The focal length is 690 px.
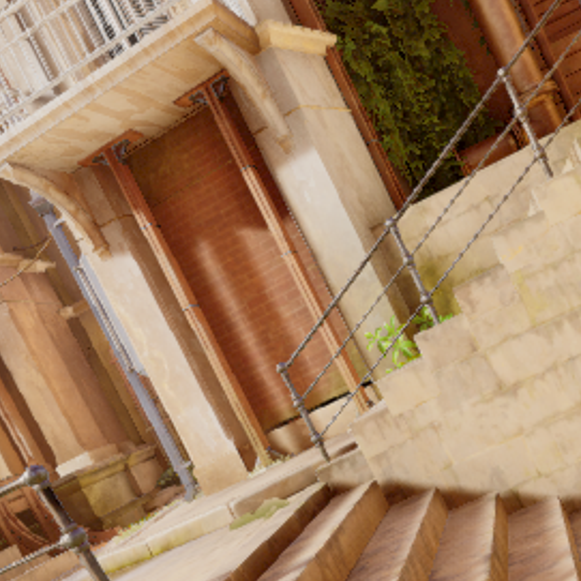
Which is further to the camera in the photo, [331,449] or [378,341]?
[378,341]

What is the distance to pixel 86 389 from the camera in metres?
15.5

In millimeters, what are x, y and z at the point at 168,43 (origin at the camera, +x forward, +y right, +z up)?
(7900, -1103, 2379)

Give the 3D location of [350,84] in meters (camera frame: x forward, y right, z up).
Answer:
(9.35, 0.86, 2.53)

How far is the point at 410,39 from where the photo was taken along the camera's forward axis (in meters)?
10.3

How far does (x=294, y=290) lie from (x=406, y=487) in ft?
12.2

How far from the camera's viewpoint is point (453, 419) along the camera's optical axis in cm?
575

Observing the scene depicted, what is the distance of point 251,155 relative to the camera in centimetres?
921

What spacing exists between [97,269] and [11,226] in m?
7.93

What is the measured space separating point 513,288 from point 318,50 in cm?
484

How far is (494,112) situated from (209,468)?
6418 millimetres

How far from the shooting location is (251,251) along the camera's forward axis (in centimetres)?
924

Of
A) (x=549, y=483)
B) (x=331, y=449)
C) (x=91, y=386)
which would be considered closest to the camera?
(x=549, y=483)

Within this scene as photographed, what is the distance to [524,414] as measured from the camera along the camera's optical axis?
555cm

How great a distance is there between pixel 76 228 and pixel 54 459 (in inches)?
275

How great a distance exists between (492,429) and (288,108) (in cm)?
467

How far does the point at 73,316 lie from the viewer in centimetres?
1626

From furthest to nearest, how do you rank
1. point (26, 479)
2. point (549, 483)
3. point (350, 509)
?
point (549, 483) → point (350, 509) → point (26, 479)

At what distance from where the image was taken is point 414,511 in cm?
523

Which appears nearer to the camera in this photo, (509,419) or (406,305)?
(509,419)

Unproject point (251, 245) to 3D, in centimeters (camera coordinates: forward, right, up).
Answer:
(924, -40, 50)

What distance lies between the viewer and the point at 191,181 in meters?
9.54

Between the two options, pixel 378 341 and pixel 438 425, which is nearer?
pixel 438 425
